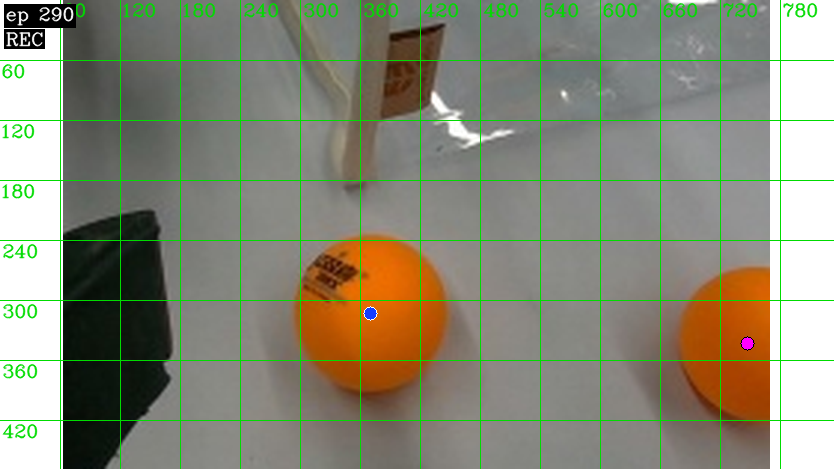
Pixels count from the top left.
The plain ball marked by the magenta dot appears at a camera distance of 15.8 centimetres.
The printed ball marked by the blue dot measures 3.7 centimetres across.
